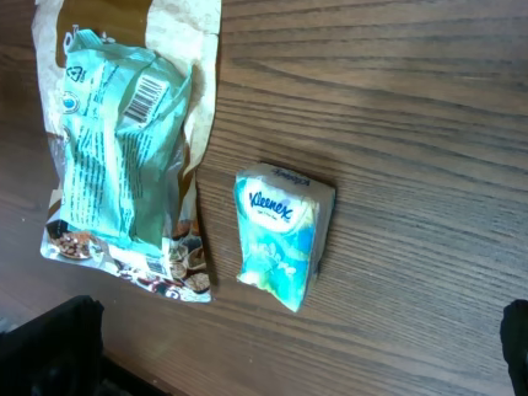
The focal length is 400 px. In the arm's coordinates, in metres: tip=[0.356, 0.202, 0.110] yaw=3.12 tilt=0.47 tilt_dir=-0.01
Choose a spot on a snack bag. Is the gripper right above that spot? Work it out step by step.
Snack bag: pixel (125, 26)
Going straight down, the gripper lands at: (425, 154)
Error right in the image ≈ -0.176 m
Error up in the image ≈ 0.051 m
Image right, in the arm's axes = (cos(yaw), sin(yaw)) = (cos(3.12), sin(3.12)) = (-1.000, 0.022)
Image up, in the arm's axes = (-sin(yaw), cos(yaw)) = (-0.022, -1.000)
Move = error right × image right + error up × image up = -0.176 × (-1.000, 0.022) + 0.051 × (-0.022, -1.000) = (0.175, -0.055) m
New position = tip + move = (0.356, 0.202) + (0.175, -0.055) = (0.531, 0.147) m
Length of the move = √(0.175² + (-0.055)²) = 0.183 m
Lined up (within 0.02 m)? 0.183 ≥ 0.02, so no
